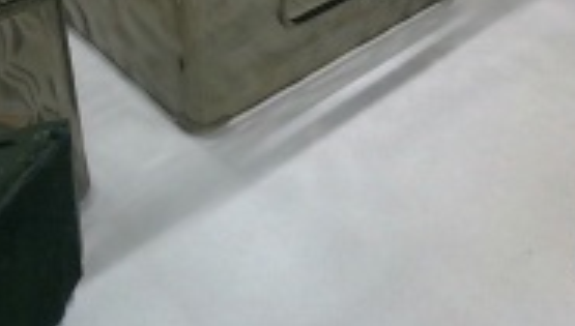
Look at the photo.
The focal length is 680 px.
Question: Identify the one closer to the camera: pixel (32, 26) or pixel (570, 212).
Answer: pixel (32, 26)

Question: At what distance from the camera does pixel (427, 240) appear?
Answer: 20.6 cm

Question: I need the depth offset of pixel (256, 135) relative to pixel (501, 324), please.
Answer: 4.3 cm

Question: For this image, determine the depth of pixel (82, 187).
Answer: 20.6 cm

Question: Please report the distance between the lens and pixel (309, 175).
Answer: 22.0 cm

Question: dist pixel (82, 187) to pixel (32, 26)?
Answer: 6.7 cm

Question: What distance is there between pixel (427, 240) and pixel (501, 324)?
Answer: 3.2 cm

